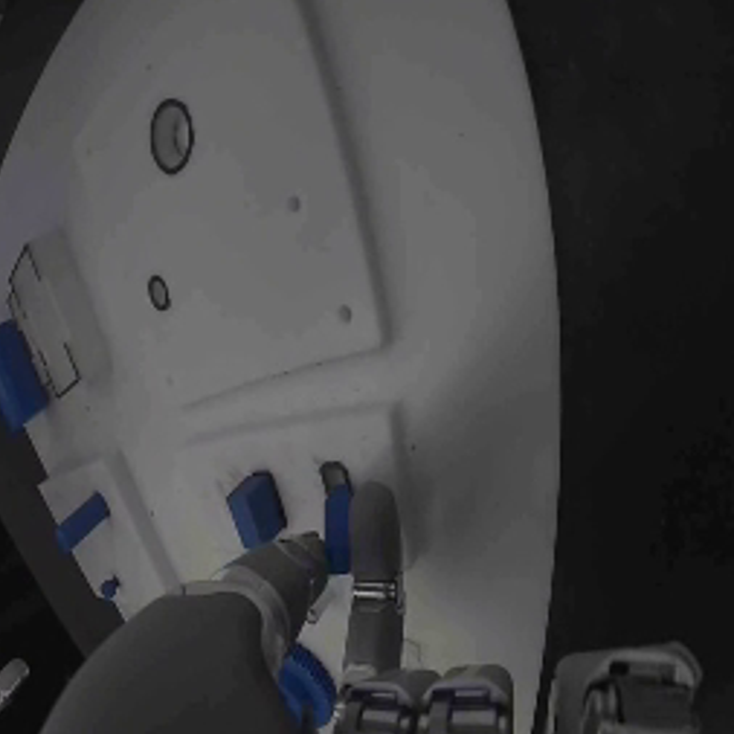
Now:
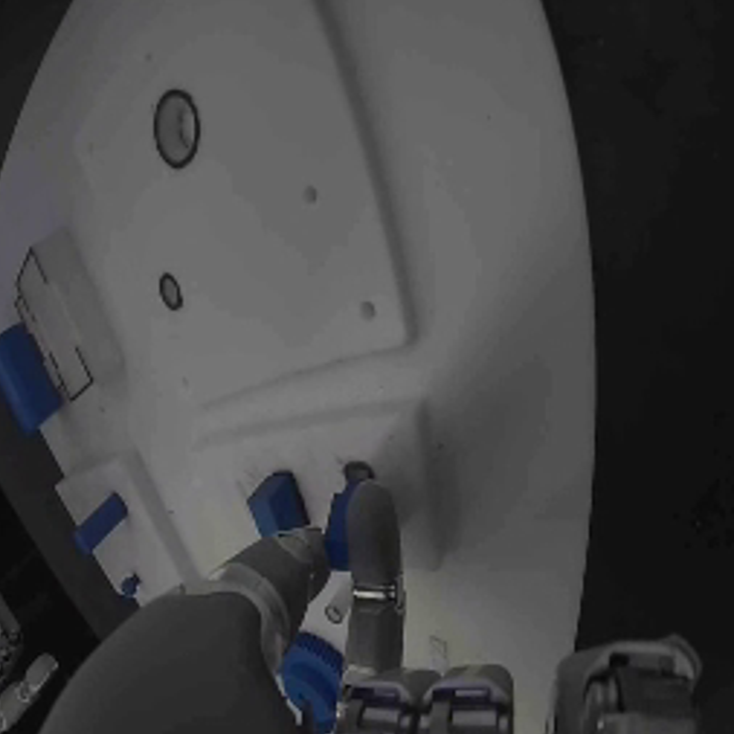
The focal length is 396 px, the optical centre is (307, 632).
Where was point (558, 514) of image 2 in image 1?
[528, 516]
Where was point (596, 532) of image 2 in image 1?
[565, 534]
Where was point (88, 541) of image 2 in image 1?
[68, 540]
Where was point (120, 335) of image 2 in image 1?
[109, 334]
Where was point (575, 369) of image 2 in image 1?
[543, 374]
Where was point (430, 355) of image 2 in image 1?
[405, 360]
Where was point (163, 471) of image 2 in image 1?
[145, 471]
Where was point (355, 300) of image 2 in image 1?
[334, 304]
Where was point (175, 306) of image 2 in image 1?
[163, 307]
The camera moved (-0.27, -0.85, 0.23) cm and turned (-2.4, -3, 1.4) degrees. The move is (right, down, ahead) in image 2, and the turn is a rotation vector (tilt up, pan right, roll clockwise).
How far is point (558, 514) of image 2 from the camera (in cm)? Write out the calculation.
Same point in image 1: (528, 516)
Lens distortion: too large to triangulate
Depth ~ 13.1 cm
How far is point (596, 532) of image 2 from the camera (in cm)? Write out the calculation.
Same point in image 1: (565, 534)
Lens distortion: too large to triangulate
Depth ~ 13.0 cm
